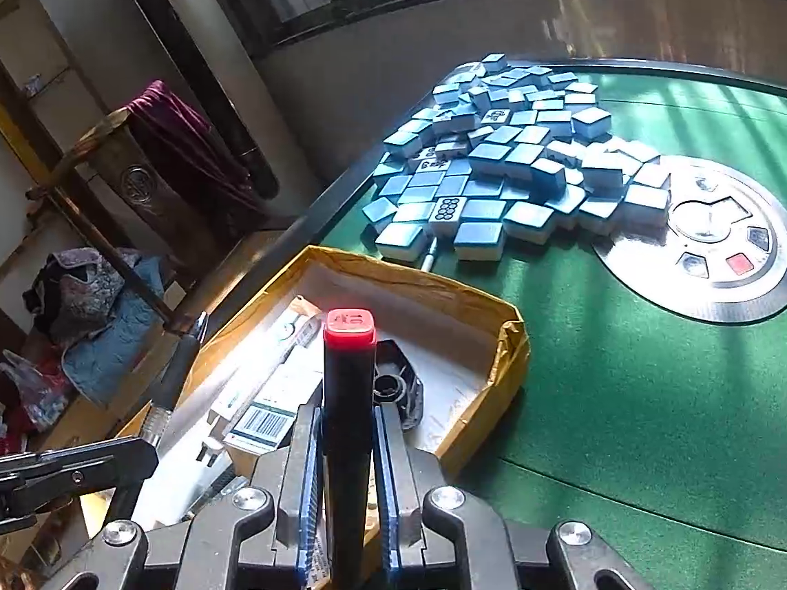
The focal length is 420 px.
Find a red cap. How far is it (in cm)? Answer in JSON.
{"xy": [350, 328], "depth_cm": 10.0}
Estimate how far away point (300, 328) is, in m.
0.362
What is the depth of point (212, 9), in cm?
141.1
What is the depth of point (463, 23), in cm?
115.6
